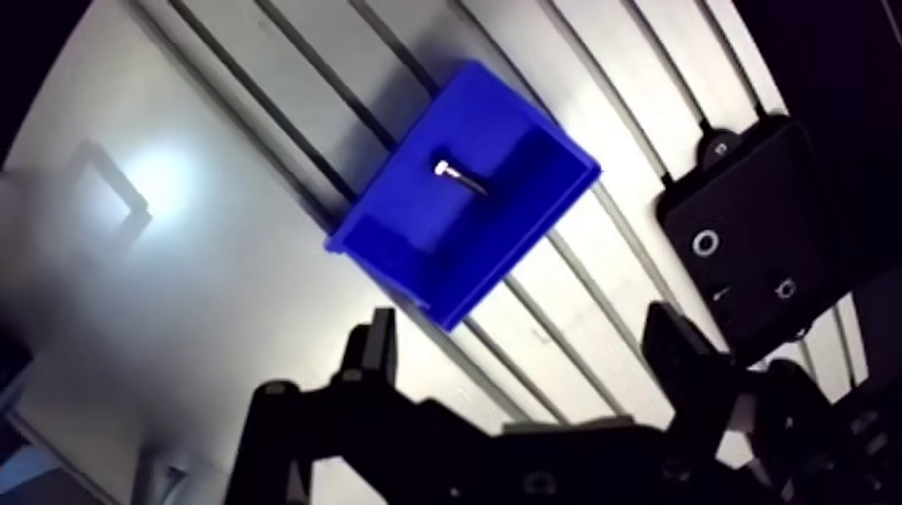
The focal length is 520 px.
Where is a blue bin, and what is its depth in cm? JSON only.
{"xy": [436, 237], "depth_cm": 39.8}
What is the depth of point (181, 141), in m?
0.363
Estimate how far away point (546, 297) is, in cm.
41.7
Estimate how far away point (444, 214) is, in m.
0.390
